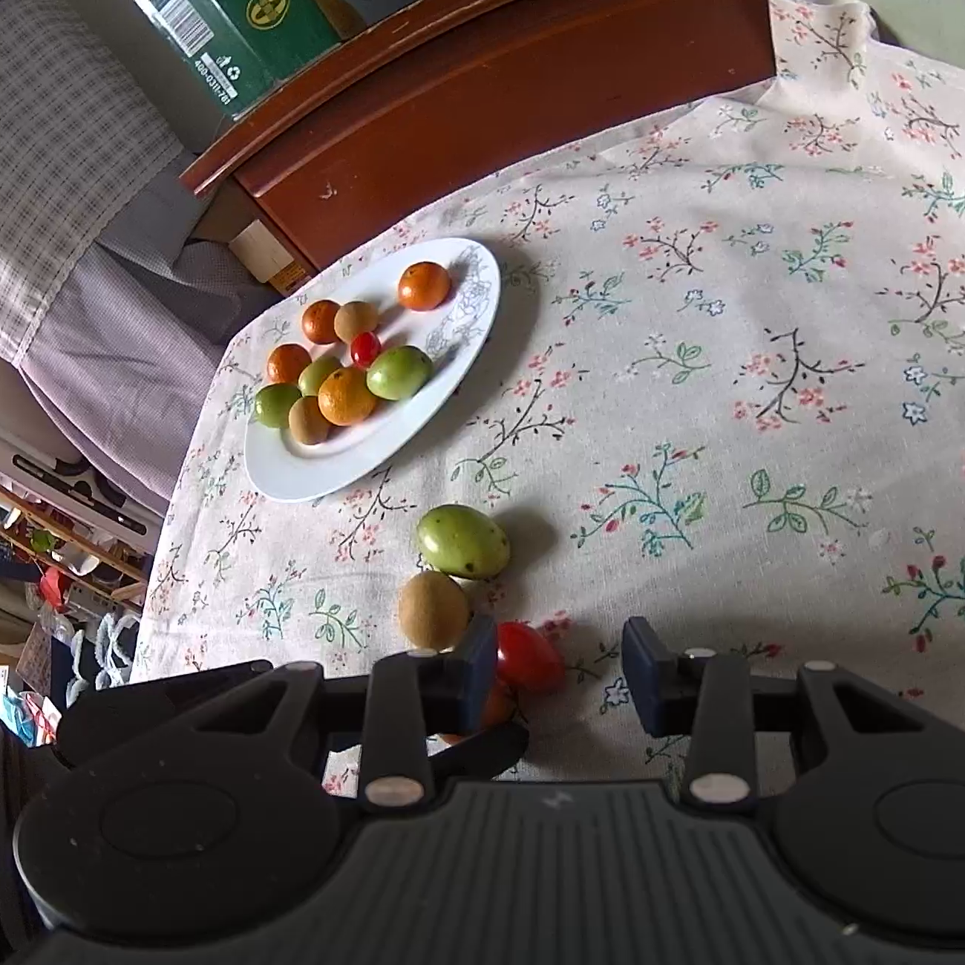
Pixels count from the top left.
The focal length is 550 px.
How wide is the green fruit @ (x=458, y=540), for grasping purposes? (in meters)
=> I'd estimate 0.027 meters.
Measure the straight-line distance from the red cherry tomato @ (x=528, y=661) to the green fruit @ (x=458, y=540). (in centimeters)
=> About 5.5 centimeters apart.
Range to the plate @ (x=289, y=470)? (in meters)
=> 0.304 meters.
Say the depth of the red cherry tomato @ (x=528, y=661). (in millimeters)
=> Roughly 178 millimeters.
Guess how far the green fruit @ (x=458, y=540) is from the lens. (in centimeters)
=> That's 20.6 centimeters.
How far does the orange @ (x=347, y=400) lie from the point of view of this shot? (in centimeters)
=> 28.5 centimeters.
